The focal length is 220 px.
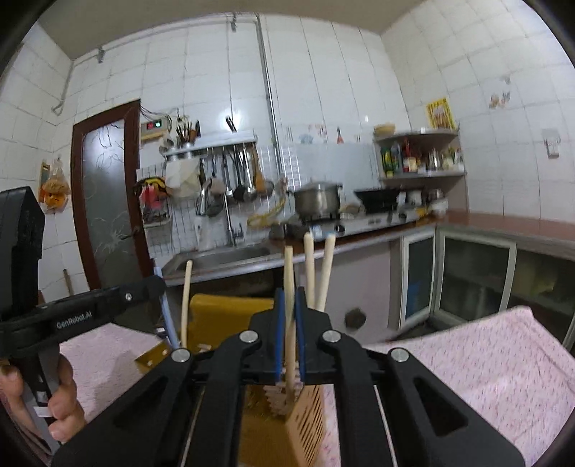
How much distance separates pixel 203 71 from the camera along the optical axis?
116.4 cm

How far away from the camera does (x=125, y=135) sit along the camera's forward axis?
1.080m

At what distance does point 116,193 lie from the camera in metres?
1.134

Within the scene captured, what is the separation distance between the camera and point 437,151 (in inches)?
53.28

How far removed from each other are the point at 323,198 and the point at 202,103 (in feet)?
3.377

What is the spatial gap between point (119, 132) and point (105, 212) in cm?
56.9

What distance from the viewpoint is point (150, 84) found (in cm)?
106.4

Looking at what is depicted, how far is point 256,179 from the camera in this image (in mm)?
1272

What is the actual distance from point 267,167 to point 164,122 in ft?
2.487

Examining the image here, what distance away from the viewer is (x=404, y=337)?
1.146m

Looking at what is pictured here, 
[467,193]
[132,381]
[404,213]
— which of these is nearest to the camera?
[132,381]

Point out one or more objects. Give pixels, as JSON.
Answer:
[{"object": "wooden chopstick", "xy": [289, 287]}]

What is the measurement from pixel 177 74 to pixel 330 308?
1.798 meters

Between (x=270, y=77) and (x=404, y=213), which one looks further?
(x=270, y=77)

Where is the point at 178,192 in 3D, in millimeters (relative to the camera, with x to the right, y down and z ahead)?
(-611, -240, 1109)

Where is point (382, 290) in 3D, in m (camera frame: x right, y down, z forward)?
(0.524, 0.305, 1.130)

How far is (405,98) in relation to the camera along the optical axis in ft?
5.264

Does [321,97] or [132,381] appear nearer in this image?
[132,381]
